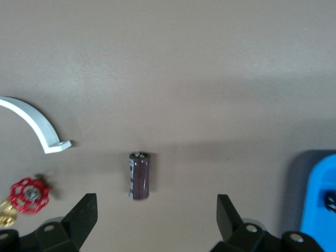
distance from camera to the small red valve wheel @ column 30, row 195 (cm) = 27.6
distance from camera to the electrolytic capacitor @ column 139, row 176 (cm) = 27.1
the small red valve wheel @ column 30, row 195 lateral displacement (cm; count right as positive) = -18.1
